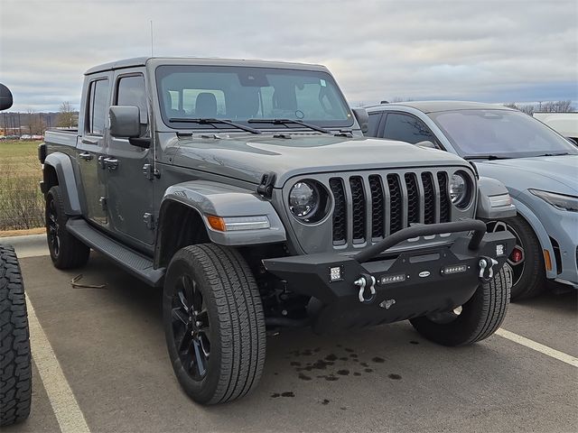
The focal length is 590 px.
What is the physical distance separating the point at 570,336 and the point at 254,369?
2.65 meters

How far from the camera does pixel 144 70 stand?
4.45 meters

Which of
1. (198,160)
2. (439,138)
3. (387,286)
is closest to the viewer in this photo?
(387,286)

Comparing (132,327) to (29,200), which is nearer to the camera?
(132,327)

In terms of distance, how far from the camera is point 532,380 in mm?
3703

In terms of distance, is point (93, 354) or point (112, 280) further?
point (112, 280)

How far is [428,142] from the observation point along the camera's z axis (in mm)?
5402

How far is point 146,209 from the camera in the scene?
437 cm

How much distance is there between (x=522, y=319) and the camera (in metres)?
4.82

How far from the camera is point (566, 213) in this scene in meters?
4.79

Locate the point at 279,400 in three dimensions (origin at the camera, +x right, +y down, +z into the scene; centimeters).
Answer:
(-6, 107, 342)

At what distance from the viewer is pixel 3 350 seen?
114 inches

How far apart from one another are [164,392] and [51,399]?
2.11 ft

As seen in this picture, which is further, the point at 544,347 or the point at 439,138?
the point at 439,138

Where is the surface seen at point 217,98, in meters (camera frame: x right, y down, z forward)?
(-0.53, -0.88, 4.38)

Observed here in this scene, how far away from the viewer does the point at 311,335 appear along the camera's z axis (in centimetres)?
447

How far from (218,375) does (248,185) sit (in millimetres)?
1041

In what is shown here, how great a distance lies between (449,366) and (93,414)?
2245 millimetres

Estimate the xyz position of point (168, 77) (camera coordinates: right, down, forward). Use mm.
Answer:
(-893, -1033, 4359)

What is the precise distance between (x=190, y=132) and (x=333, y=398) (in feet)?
6.75

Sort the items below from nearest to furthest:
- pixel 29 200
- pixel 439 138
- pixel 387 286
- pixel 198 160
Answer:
pixel 387 286 → pixel 198 160 → pixel 439 138 → pixel 29 200

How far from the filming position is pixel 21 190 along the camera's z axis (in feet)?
29.6

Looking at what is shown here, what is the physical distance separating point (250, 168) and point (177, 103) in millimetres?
1287
